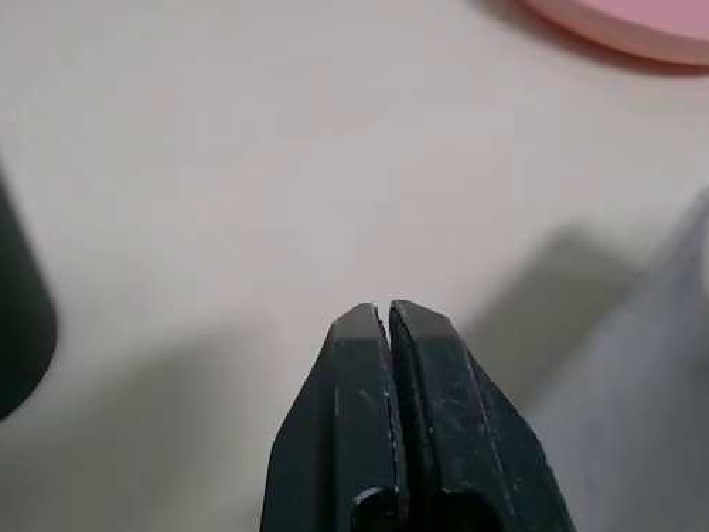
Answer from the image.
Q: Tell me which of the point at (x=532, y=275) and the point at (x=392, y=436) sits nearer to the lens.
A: point at (x=392, y=436)
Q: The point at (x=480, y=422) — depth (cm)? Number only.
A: 6.5
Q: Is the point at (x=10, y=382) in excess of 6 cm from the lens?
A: yes
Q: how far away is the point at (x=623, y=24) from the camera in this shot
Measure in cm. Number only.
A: 26.7
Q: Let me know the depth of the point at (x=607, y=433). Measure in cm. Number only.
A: 16.3
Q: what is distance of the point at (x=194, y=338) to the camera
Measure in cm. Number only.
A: 16.5
